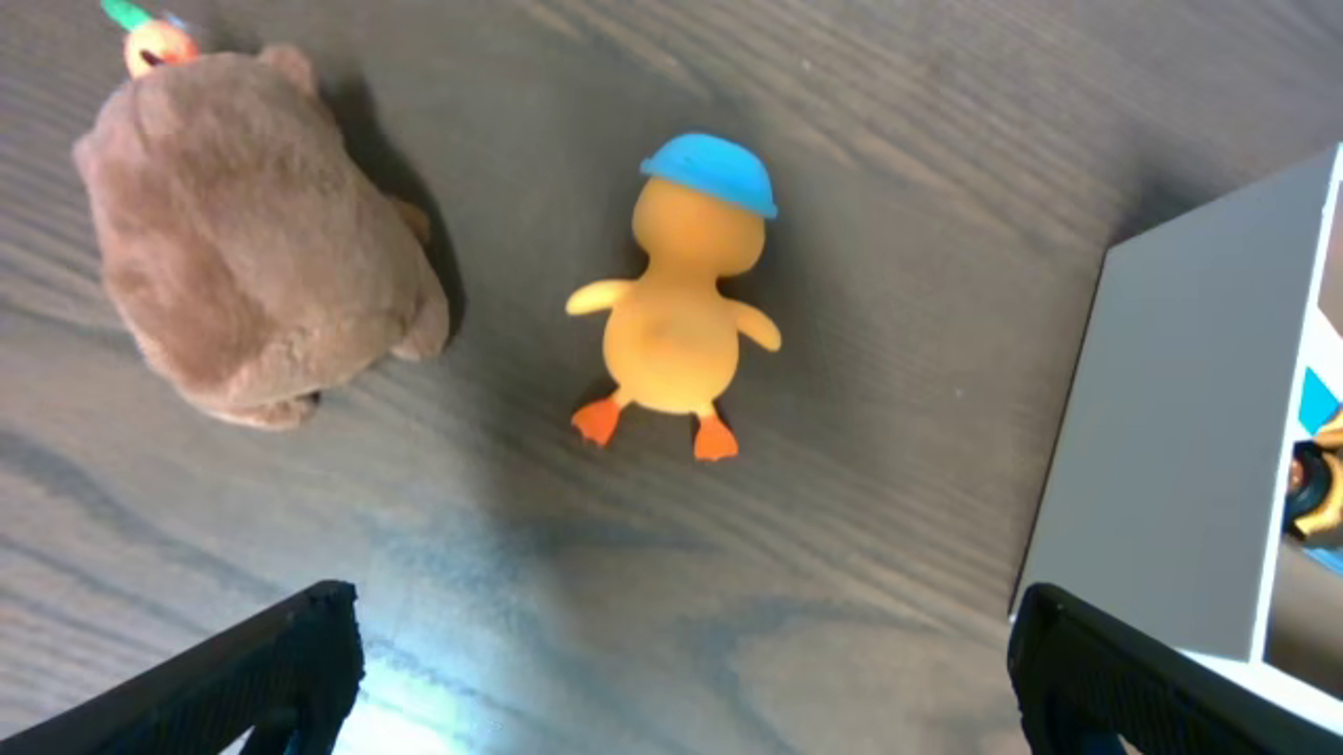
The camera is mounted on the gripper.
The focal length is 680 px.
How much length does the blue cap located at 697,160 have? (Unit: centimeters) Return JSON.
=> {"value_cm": 4.2}
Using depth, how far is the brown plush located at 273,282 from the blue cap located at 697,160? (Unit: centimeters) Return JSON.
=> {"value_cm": 14.0}
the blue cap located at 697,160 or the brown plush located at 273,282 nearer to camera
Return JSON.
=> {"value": "brown plush"}
